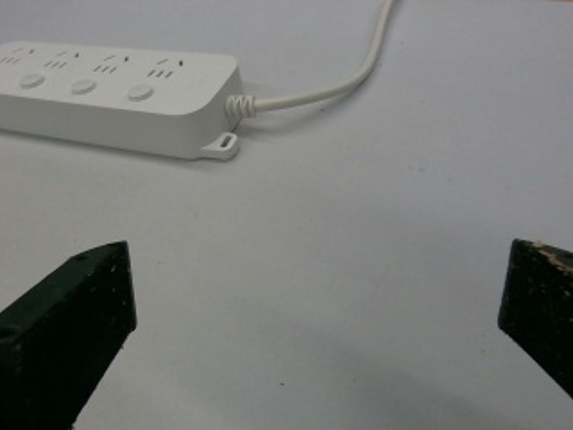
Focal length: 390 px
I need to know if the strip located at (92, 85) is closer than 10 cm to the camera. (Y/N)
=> N
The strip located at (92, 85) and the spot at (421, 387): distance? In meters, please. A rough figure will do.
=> 0.23 m
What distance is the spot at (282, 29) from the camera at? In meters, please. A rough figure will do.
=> 0.32 m
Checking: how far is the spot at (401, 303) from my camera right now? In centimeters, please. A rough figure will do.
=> 15 cm
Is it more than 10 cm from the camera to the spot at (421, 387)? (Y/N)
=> Y
